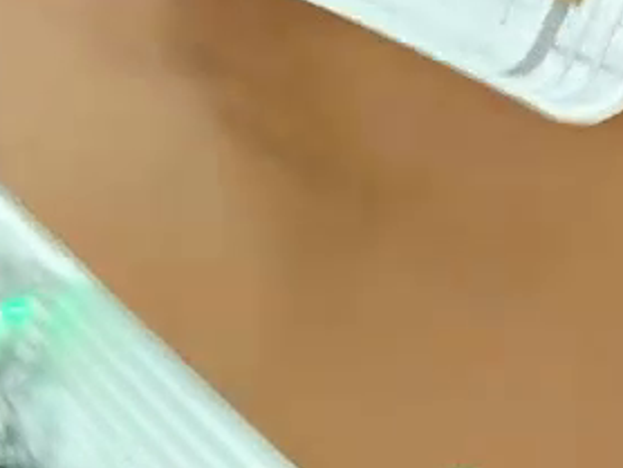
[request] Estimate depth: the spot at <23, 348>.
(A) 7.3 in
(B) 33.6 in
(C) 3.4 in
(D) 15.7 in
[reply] B
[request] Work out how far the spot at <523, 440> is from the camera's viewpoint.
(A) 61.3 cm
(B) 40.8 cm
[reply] B
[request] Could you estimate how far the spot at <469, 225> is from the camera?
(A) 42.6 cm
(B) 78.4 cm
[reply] A
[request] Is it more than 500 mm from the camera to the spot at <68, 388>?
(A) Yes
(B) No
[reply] A
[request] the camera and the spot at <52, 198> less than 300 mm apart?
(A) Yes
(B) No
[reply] B
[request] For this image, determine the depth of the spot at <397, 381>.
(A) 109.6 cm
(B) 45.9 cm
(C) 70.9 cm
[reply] B
